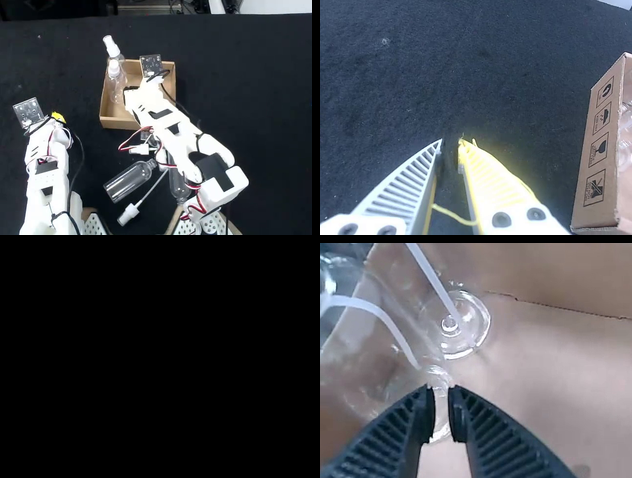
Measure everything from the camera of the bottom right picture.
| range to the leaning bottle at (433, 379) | 164 mm |
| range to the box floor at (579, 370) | 152 mm |
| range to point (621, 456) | 137 mm |
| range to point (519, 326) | 164 mm |
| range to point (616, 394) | 145 mm |
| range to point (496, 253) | 135 mm |
